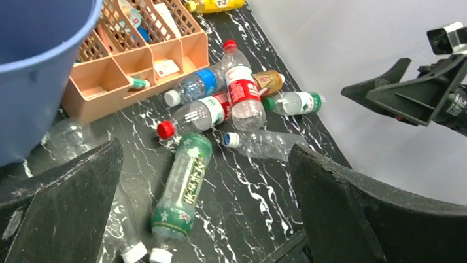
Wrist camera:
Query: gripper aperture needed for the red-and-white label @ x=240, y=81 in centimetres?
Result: 5.5 cm.
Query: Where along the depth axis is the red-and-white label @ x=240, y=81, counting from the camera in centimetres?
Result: 56.5 cm.
